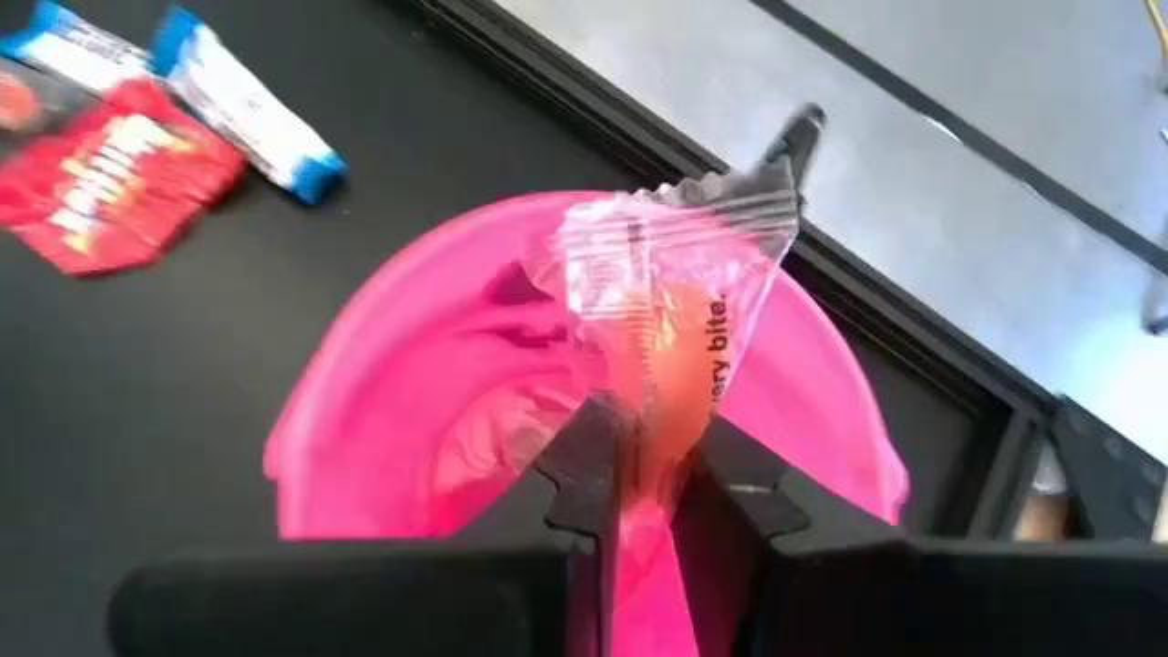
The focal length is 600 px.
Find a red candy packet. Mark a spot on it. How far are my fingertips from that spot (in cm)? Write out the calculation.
Where the fingertips would meet: at (638, 426), depth: about 10.9 cm
Red candy packet: at (112, 181), depth: about 24.7 cm
Forward = object depth - fingertip depth = 24.7 - 10.9 = 13.8 cm
Right of the fingertips: about -20.7 cm
Down from the fingertips: about -7.9 cm
Total distance = sqrt(forward^2 + right^2 + down^2) = sqrt(13.8^2 + (-20.7)^2 + (-7.9)^2) = 26.1 cm
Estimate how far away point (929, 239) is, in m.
1.388
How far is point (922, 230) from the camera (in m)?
1.392
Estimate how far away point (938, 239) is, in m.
1.393
